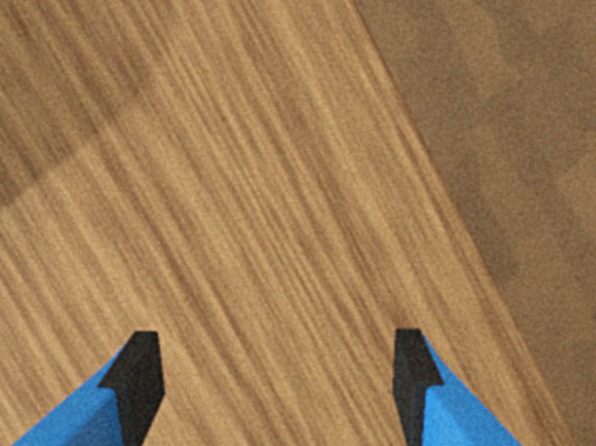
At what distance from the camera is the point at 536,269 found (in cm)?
87.3

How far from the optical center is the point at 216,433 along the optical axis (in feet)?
0.761

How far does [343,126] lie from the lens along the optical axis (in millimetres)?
234

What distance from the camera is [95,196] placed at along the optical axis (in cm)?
22.9

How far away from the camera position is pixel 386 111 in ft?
0.772

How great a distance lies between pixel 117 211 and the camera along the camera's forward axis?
0.753ft

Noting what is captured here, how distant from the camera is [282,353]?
23.4 cm

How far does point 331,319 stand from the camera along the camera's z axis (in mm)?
235
